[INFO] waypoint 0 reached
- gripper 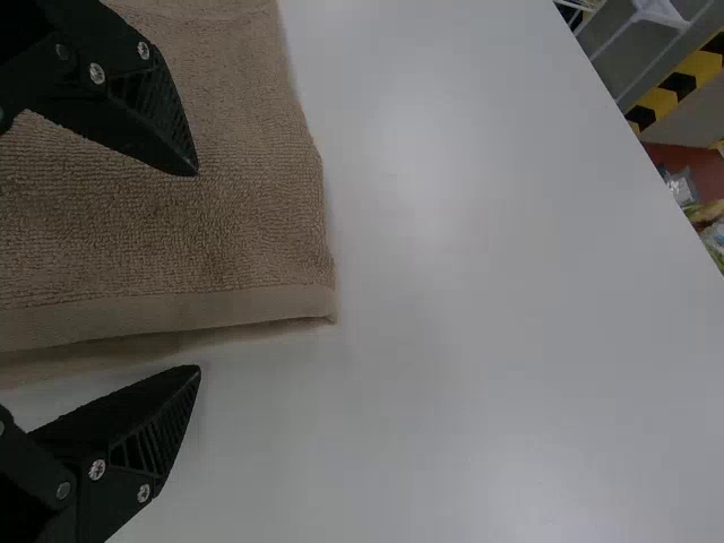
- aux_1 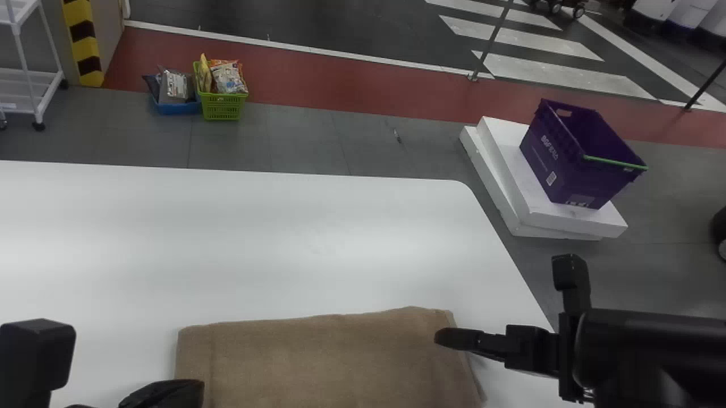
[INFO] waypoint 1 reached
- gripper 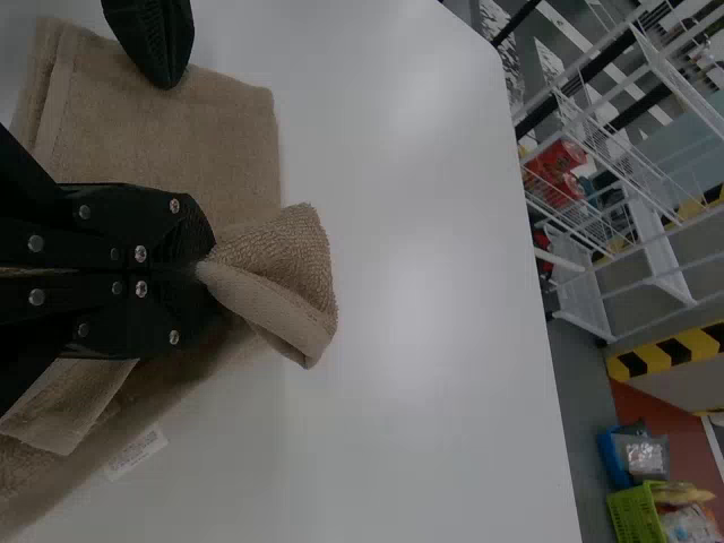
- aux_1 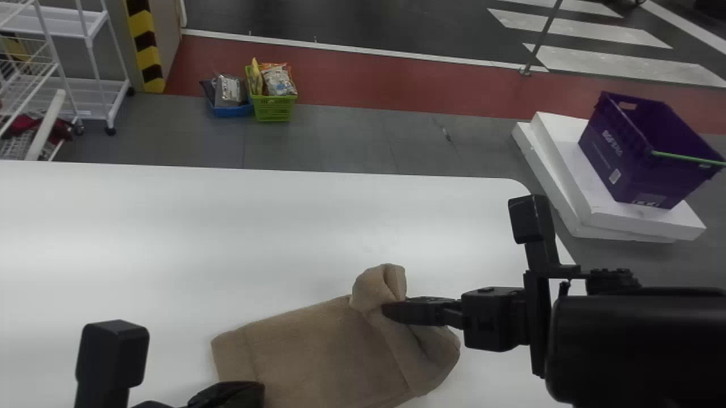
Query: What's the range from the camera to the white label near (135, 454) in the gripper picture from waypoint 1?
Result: 243 mm
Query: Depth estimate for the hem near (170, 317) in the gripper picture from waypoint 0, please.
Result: 194 mm
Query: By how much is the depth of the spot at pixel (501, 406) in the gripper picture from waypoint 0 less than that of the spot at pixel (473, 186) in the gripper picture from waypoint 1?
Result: 331 mm
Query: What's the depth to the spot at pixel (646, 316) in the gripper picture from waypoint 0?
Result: 316 mm
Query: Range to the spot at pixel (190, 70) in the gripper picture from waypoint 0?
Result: 250 mm
